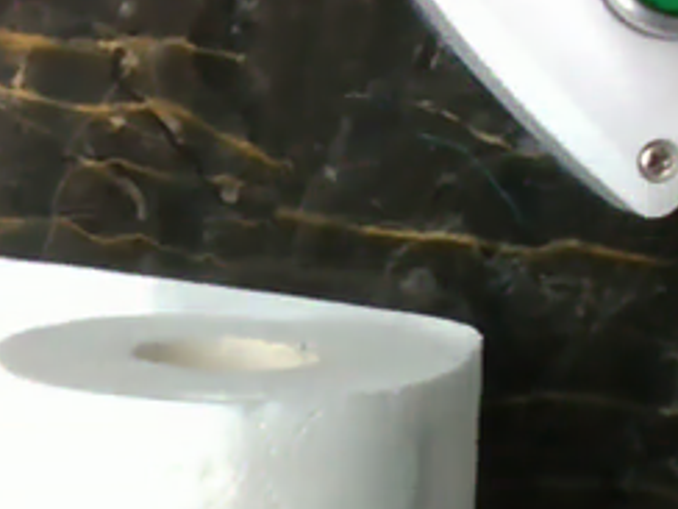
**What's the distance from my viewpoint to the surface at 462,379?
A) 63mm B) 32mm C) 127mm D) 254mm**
D

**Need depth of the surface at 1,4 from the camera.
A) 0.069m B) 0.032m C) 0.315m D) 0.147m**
C

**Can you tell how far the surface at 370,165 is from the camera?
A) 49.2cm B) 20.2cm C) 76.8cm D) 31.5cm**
D

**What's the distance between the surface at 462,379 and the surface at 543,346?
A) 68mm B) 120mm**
A

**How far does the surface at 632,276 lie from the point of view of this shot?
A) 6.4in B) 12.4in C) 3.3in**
B

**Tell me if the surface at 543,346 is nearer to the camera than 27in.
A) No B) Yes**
B

